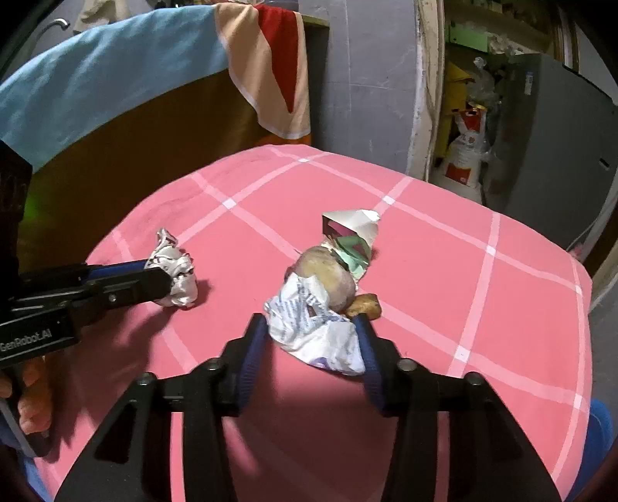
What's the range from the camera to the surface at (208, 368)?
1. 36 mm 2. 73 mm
2. 73 mm
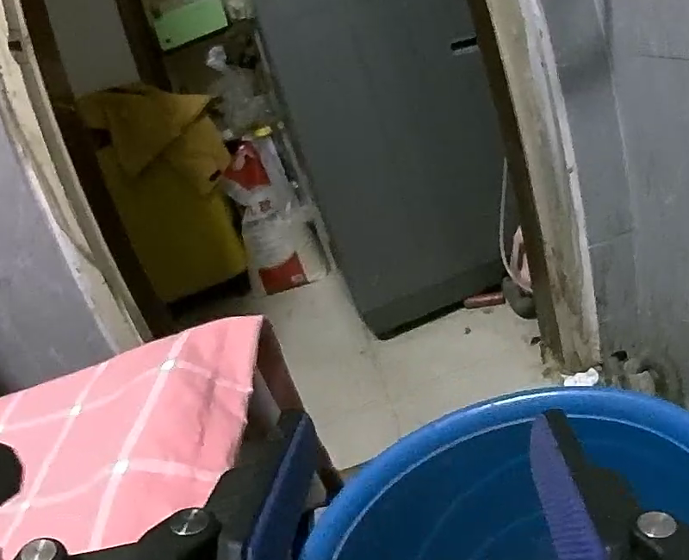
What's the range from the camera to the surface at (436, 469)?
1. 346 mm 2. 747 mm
1. 346 mm
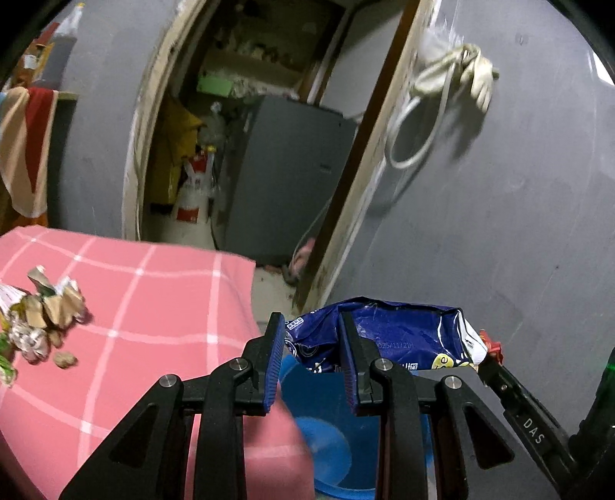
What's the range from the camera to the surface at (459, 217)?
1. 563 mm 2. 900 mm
1. 563 mm
